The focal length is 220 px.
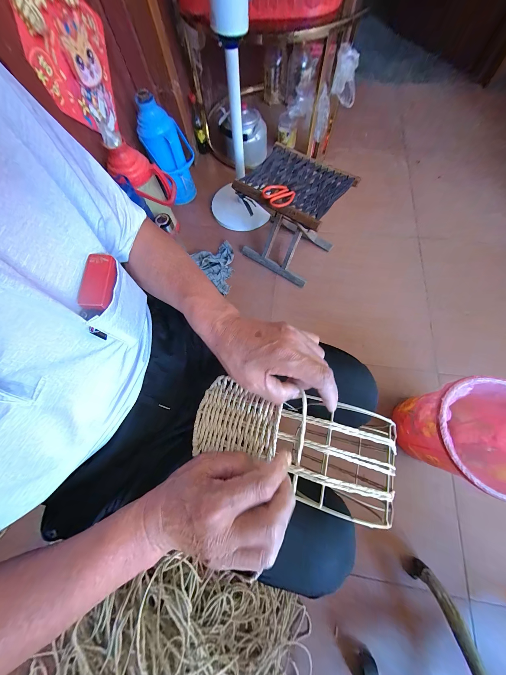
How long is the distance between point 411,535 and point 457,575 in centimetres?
11.9

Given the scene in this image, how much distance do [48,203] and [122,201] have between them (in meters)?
0.120

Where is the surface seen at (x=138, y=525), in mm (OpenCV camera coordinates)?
(-116, 191, 223)

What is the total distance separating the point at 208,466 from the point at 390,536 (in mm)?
718

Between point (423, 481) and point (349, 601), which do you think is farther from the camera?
point (423, 481)

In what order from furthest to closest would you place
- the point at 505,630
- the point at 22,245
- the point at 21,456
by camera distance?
the point at 505,630 > the point at 21,456 > the point at 22,245

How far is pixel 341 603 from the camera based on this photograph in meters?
0.567

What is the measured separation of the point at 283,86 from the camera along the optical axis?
1.167 metres

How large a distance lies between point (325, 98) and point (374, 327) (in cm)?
90.8

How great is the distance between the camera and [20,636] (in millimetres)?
190

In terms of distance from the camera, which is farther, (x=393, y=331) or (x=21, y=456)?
(x=393, y=331)

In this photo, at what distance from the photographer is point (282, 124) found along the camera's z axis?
106.4cm

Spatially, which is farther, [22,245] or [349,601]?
[349,601]

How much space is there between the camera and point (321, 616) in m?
0.560

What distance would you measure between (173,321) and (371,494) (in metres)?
0.360

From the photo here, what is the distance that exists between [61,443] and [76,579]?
0.122 metres

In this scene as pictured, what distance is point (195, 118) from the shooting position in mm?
1022

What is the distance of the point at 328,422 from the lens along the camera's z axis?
0.862ft

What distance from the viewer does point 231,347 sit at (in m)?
0.247

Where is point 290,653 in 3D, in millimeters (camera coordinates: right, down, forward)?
(93, 771, 537)

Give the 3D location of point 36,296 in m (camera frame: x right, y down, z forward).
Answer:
(-0.170, -0.032, 0.172)

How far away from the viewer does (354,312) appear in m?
0.854

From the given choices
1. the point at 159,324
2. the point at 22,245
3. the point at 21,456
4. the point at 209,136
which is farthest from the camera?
the point at 209,136
